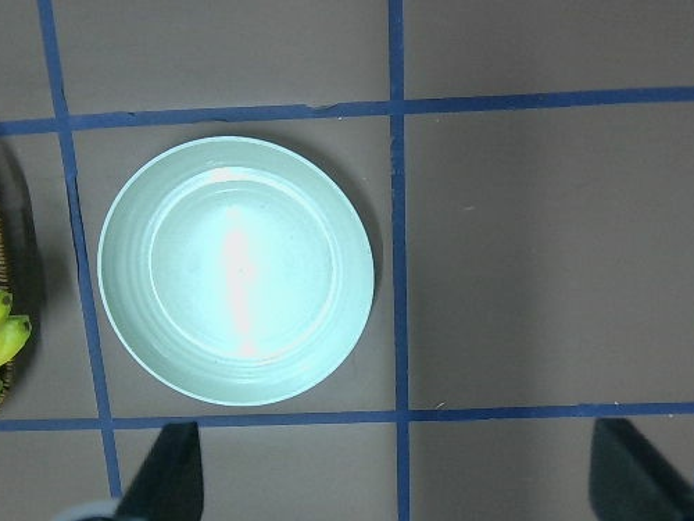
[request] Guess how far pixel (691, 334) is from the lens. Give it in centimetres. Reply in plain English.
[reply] It's about 48.9 centimetres away.
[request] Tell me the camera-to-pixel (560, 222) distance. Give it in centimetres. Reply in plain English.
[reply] I'd say 47.2 centimetres.
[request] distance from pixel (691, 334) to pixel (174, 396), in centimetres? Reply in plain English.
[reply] The distance is about 40.2 centimetres.
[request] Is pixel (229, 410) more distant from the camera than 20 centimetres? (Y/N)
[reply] Y.
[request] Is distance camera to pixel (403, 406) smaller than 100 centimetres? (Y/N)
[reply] Y.
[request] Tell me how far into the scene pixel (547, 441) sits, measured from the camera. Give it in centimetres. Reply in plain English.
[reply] It's 51.3 centimetres away.
